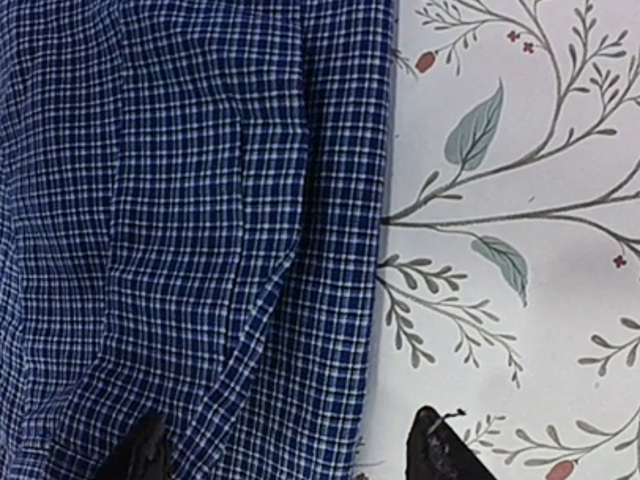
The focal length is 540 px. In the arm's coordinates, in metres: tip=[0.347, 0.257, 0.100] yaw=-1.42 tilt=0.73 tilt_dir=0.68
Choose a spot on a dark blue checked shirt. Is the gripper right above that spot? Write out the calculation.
Dark blue checked shirt: pixel (156, 150)
Where the gripper would land: (395, 349)
Offset right in the image ≈ -0.090 m
Offset up in the image ≈ 0.076 m
Image right, in the arm's axes = (cos(yaw), sin(yaw)) = (cos(-1.42), sin(-1.42)) = (0.150, -0.989)
Image up, in the arm's axes = (-sin(yaw), cos(yaw)) = (0.989, 0.150)
Move = offset right × image right + offset up × image up = -0.090 × (0.150, -0.989) + 0.076 × (0.989, 0.150) = (0.062, 0.100) m
Target = tip + move = (0.347, 0.257) + (0.062, 0.100) = (0.409, 0.357) m
Length of the move = √(0.062² + 0.100²) = 0.118 m
Lined up (within 0.02 m)? 0.118 ≥ 0.02, so no
